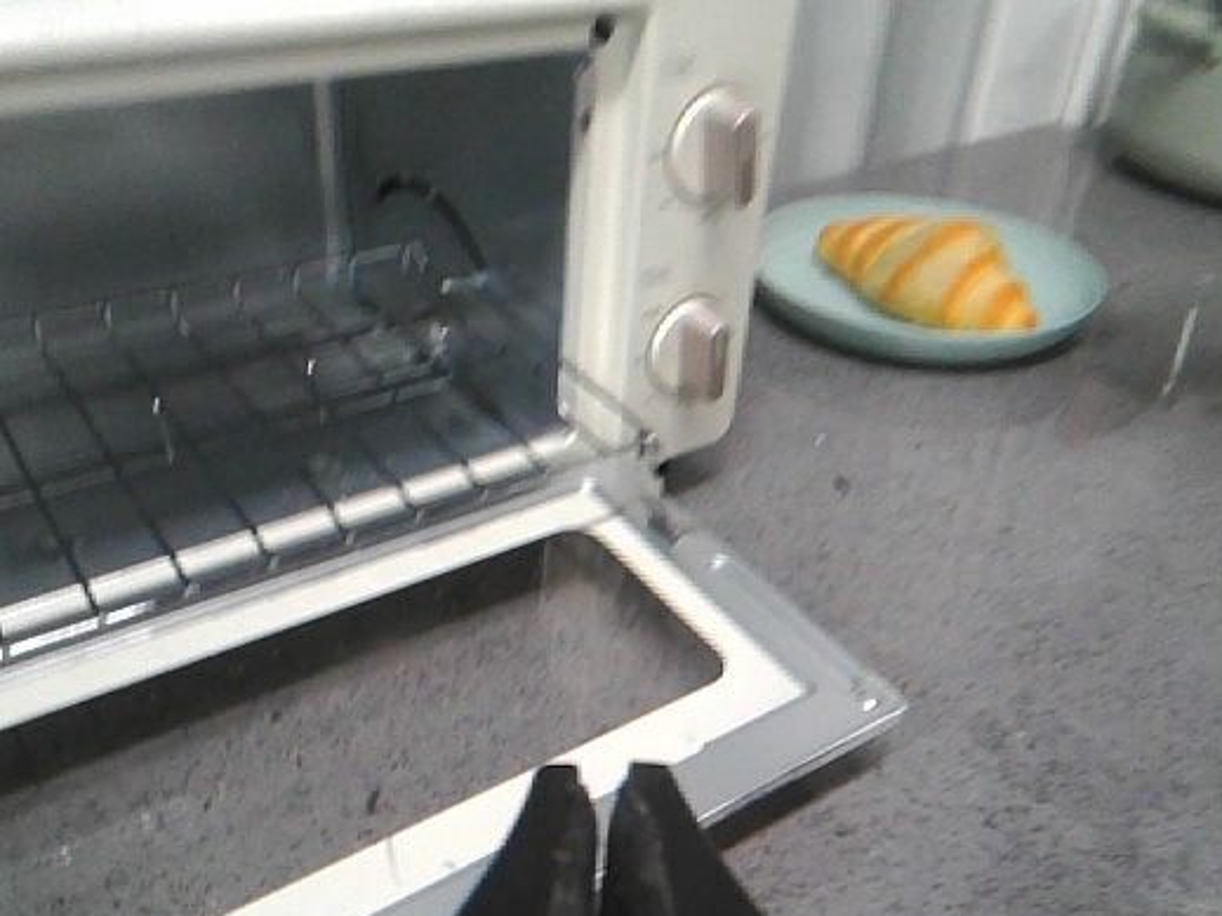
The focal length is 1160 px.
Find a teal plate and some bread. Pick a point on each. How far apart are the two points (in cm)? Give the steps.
Teal plate: at (815, 300), depth ≈ 64.6 cm
Bread: at (940, 271), depth ≈ 62.4 cm
Offset in the image plane ≈ 6.3 cm
Depth offset = 64.6 - 62.4 = 2.2 cm
Total distance = √(offset in the image plane² + depth offset²) = √(6.3² + 2.2²) = 6.7 cm
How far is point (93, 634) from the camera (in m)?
0.351
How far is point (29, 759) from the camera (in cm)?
35.5
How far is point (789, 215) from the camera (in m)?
0.717
